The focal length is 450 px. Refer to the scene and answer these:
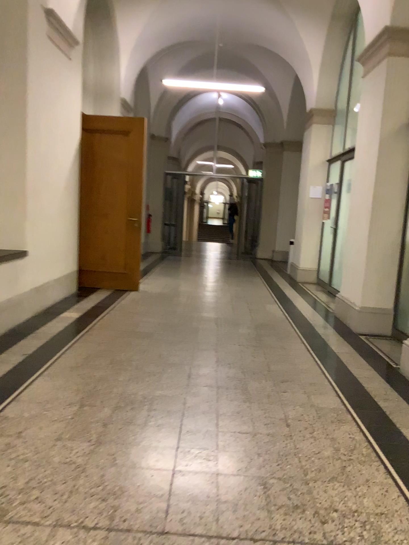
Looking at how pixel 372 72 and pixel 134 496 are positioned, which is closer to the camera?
pixel 134 496

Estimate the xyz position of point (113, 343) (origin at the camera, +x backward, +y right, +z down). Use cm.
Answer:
(-380, -76, 64)

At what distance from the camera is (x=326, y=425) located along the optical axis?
101 inches

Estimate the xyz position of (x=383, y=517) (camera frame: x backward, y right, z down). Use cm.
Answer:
(-180, 72, 100)

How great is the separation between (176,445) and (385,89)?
410cm

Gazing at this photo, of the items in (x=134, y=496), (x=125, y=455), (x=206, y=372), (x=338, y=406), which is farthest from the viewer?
(x=206, y=372)

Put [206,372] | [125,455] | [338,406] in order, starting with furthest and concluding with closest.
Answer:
[206,372] > [338,406] > [125,455]

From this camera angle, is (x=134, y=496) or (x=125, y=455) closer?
(x=134, y=496)

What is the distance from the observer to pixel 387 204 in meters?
4.66

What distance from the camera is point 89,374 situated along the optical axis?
308 cm

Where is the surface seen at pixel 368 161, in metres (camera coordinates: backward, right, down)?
(-4.75, 1.73, -1.10)

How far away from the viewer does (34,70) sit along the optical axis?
4246 millimetres

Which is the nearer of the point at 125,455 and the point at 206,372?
the point at 125,455

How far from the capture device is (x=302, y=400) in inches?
114

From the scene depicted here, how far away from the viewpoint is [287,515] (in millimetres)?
1776

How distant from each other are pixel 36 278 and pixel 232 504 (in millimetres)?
3351

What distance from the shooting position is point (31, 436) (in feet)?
7.38

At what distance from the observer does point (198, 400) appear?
2.80 meters

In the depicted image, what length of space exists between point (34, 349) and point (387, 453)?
261 cm

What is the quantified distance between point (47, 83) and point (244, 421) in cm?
375

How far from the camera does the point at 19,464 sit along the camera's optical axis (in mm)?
2012

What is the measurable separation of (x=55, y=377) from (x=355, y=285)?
3.23 meters

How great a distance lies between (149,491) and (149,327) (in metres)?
2.49
